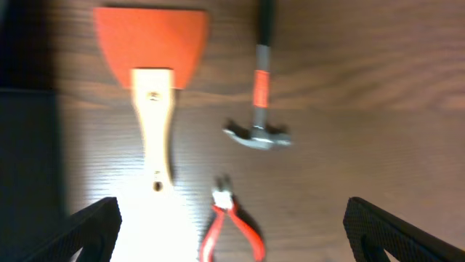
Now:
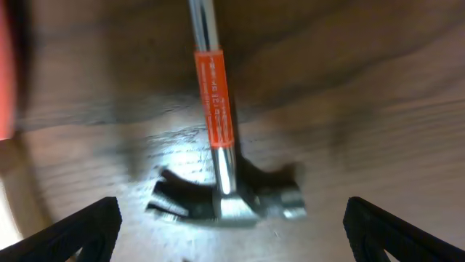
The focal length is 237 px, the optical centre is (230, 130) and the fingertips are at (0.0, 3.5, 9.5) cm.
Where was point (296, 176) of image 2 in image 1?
[288, 131]
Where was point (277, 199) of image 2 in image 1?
[279, 136]
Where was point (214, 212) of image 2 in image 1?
[250, 136]
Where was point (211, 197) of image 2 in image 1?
[248, 134]
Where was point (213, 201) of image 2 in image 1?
[250, 133]
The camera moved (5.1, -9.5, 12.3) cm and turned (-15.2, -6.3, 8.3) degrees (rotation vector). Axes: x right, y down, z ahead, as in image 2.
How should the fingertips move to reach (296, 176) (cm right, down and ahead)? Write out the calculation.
Match in image 1: (288, 131)
Lens distortion: small
Without the rotation = (288, 131) rotated by (15.2, 6.3, -8.3) degrees = (314, 55)
Disparity in y = 55 - 176 = -121 px
Pixels from centre = 55 - 130 = -75 px
Depth = (focal length · move down - pixels from centre · move ahead) / disparity = (237 · (-9.5) - (-75) · 12.3) / (-121) = (-2251.5 - (-922.5)) / (-121) = -1329 / (-121) = 11.0 cm
Right of the camera = (x - centre x) · depth / focal length = (296 - 230) · 11.0 / 237 = 3.1 cm
Down from the camera = (y - centre y) · depth / focal length = (176 - 130) · 11.0 / 237 = 2.1 cm
Offset = (right, down, depth) - fingertips = (3.1, 2.1, 11.0) - (0.0, 3.5, 9.5) = (3.1, -1.4, 1.5) cm
Between the fingers? no
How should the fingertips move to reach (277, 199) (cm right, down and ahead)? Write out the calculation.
Match in image 1: (279, 136)
Lens distortion: small
Without the rotation = (279, 136) rotated by (15.2, 6.3, -8.3) degrees = (305, 62)
Disparity in y = 62 - 199 = -137 px
Pixels from centre = 62 - 130 = -68 px
Depth = (focal length · move down - pixels from centre · move ahead) / disparity = (237 · (-9.5) - (-68) · 12.3) / (-137) = (-2251.5 - (-836.4)) / (-137) = -1415.1 / (-137) = 10.3 cm
Right of the camera = (x - centre x) · depth / focal length = (277 - 230) · 10.3 / 237 = 2.0 cm
Down from the camera = (y - centre y) · depth / focal length = (199 - 130) · 10.3 / 237 = 3.0 cm
Offset = (right, down, depth) - fingertips = (2.0, 3.0, 10.3) - (0.0, 3.5, 9.5) = (2.0, -0.5, 0.8) cm
Between the fingers? maybe
